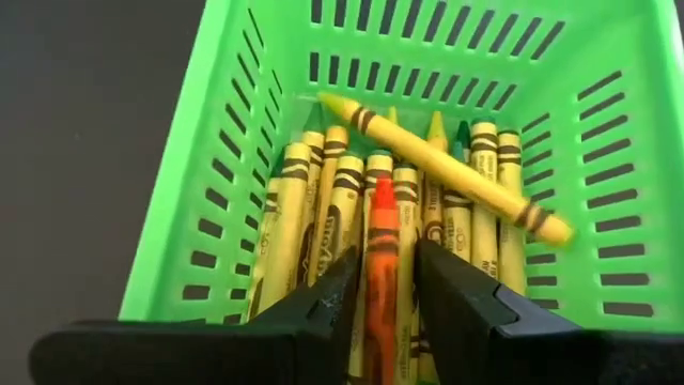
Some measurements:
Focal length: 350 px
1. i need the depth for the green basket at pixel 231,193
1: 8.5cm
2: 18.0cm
1
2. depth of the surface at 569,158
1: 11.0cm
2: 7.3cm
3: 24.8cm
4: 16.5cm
1
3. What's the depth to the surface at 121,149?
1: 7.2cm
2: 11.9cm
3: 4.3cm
2
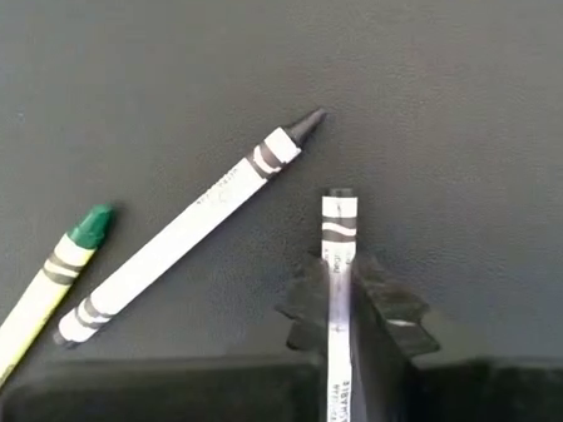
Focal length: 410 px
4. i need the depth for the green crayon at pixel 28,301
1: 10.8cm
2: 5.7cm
1
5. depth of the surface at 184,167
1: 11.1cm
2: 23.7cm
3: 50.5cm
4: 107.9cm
1
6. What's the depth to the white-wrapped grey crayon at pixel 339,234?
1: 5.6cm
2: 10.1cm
2
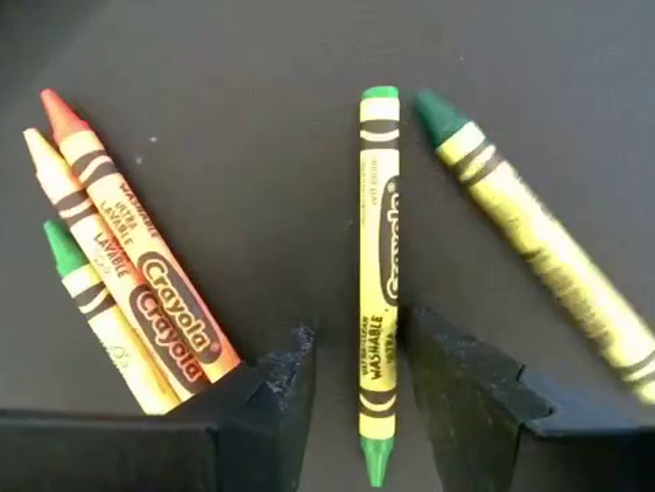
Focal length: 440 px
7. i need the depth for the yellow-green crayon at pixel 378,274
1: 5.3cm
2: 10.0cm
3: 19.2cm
2
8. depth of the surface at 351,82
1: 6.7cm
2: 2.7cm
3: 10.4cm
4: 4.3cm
3
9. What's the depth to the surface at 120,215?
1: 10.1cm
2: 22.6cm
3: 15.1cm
1
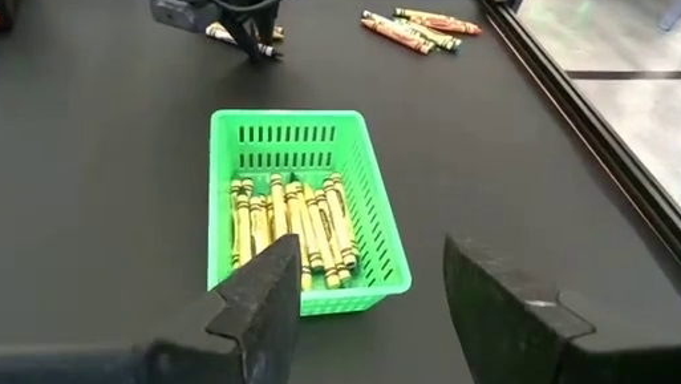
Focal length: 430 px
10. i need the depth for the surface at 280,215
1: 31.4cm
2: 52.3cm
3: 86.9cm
1
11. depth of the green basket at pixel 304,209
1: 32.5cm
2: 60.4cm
1
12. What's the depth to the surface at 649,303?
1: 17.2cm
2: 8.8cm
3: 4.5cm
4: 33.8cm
4
